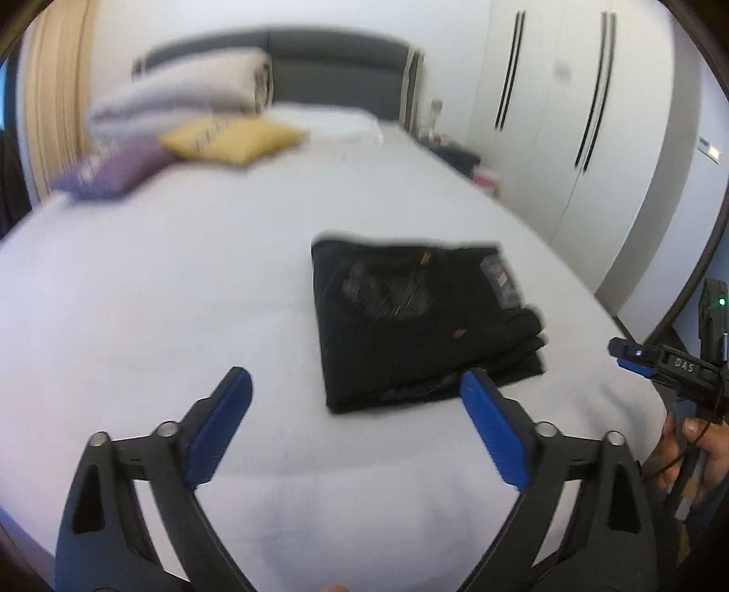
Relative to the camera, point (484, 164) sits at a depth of 1.947 m.
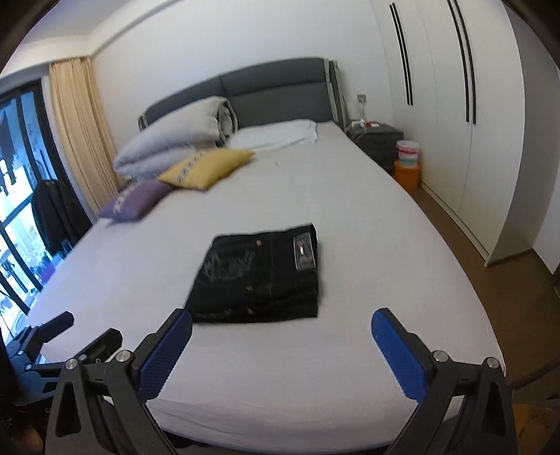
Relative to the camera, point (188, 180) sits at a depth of 1.121 m.
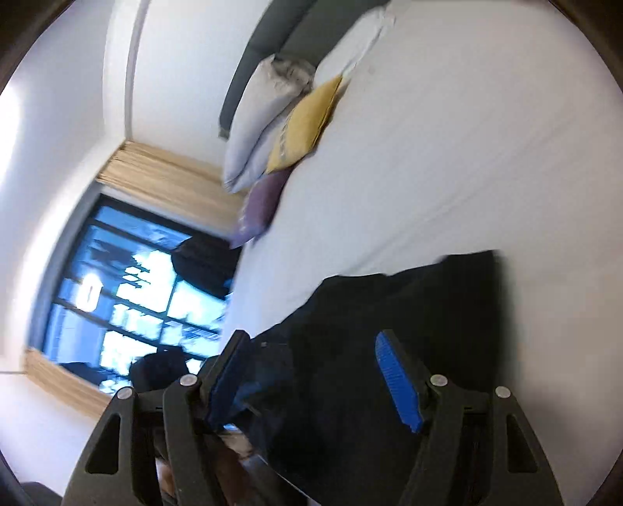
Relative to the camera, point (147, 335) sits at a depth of 2.261 m.
